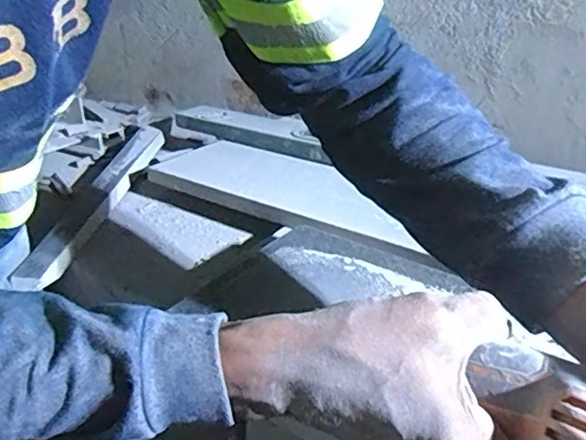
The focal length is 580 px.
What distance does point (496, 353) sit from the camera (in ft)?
0.91

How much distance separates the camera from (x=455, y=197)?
327 millimetres

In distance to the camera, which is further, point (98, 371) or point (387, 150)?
point (387, 150)

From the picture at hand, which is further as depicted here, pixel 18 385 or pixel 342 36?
pixel 342 36

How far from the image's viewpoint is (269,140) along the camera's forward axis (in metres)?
0.77

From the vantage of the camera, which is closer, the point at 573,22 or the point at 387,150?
the point at 387,150

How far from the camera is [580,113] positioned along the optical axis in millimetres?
702

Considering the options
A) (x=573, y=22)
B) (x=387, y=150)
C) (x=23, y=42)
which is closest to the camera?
(x=23, y=42)

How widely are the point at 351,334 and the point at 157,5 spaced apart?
92.0cm

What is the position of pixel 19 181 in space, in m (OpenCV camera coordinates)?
(-0.151, -0.021, 0.310)

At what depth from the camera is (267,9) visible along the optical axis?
12.64 inches

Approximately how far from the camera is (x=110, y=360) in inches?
10.59

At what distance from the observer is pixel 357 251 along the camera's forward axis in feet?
1.71

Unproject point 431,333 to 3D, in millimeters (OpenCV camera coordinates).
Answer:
(62, 51, 267)

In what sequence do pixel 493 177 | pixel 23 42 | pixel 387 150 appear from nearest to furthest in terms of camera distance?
pixel 23 42, pixel 493 177, pixel 387 150

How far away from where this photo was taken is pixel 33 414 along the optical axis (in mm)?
270

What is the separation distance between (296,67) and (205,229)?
33.4cm

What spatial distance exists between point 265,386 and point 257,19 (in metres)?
0.20

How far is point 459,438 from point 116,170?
0.62m

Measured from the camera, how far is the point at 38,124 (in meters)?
0.29

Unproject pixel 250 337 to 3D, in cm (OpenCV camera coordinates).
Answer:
(-2.0, 5.4, 26.8)

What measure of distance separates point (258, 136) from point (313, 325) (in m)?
0.53

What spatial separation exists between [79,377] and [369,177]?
21.0cm
